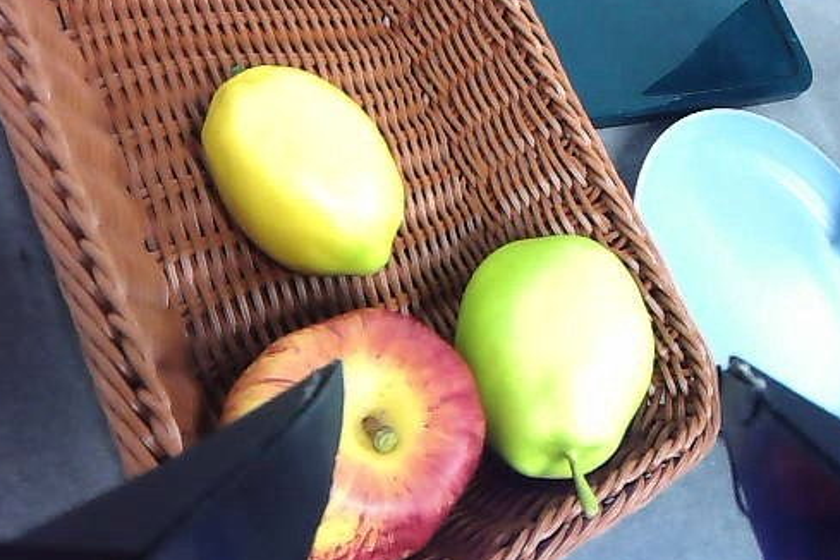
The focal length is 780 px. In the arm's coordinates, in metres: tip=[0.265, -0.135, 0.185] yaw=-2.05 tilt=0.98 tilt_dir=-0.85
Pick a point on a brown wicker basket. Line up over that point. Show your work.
Brown wicker basket: at (488, 126)
Going straight down, the gripper lands at: (290, 556)
Error right in the image ≈ 0.050 m
Error up in the image ≈ 0.170 m
Image right, in the arm's axes = (cos(yaw), sin(yaw)) = (cos(-2.05), sin(-2.05)) = (-0.461, -0.887)
Image up, in the arm's axes = (-sin(yaw), cos(yaw)) = (0.887, -0.461)
Move = error right * image right + error up * image up = 0.050 * (-0.461, -0.887) + 0.170 * (0.887, -0.461) = (0.128, -0.123) m
Goal = tip + move = (0.265, -0.135) + (0.128, -0.123) = (0.393, -0.258) m
Distance to move = sqrt(0.128^2 + (-0.123)^2) = 0.178 m
Lined up before the move (within 0.02 m)? 0.178 >= 0.02, so no
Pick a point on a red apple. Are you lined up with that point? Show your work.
Red apple: at (377, 432)
Going straight down, the gripper lands at: (290, 556)
Error right in the image ≈ 0.004 m
Error up in the image ≈ 0.023 m
Image right, in the arm's axes = (cos(yaw), sin(yaw)) = (cos(-2.05), sin(-2.05)) = (-0.461, -0.887)
Image up, in the arm's axes = (-sin(yaw), cos(yaw)) = (0.887, -0.461)
Move = error right * image right + error up * image up = 0.004 * (-0.461, -0.887) + 0.023 * (0.887, -0.461) = (0.019, -0.014) m
Goal = tip + move = (0.265, -0.135) + (0.019, -0.014) = (0.284, -0.149) m
Distance to move = sqrt(0.019^2 + (-0.014)^2) = 0.024 m
Lined up (within 0.02 m)? 0.024 >= 0.02, so no
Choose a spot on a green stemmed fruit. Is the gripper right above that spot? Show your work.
Green stemmed fruit: at (559, 347)
Going straight down, the gripper lands at: (290, 556)
Error right in the image ≈ 0.058 m
Error up in the image ≈ 0.055 m
Image right, in the arm's axes = (cos(yaw), sin(yaw)) = (cos(-2.05), sin(-2.05)) = (-0.461, -0.887)
Image up, in the arm's axes = (-sin(yaw), cos(yaw)) = (0.887, -0.461)
Move = error right * image right + error up * image up = 0.058 * (-0.461, -0.887) + 0.055 * (0.887, -0.461) = (0.022, -0.077) m
Goal = tip + move = (0.265, -0.135) + (0.022, -0.077) = (0.287, -0.212) m
Distance to move = sqrt(0.022^2 + (-0.077)^2) = 0.080 m
Lined up (within 0.02 m)? 0.080 >= 0.02, so no
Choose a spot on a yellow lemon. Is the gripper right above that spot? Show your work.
Yellow lemon: at (304, 167)
Going straight down, the gripper lands at: (290, 556)
Error right in the image ≈ -0.026 m
Error up in the image ≈ 0.108 m
Image right, in the arm's axes = (cos(yaw), sin(yaw)) = (cos(-2.05), sin(-2.05)) = (-0.461, -0.887)
Image up, in the arm's axes = (-sin(yaw), cos(yaw)) = (0.887, -0.461)
Move = error right * image right + error up * image up = -0.026 * (-0.461, -0.887) + 0.108 * (0.887, -0.461) = (0.108, -0.027) m
Goal = tip + move = (0.265, -0.135) + (0.108, -0.027) = (0.373, -0.162) m
Distance to move = sqrt(0.108^2 + (-0.027)^2) = 0.111 m
Lined up (within 0.02 m)? 0.111 >= 0.02, so no
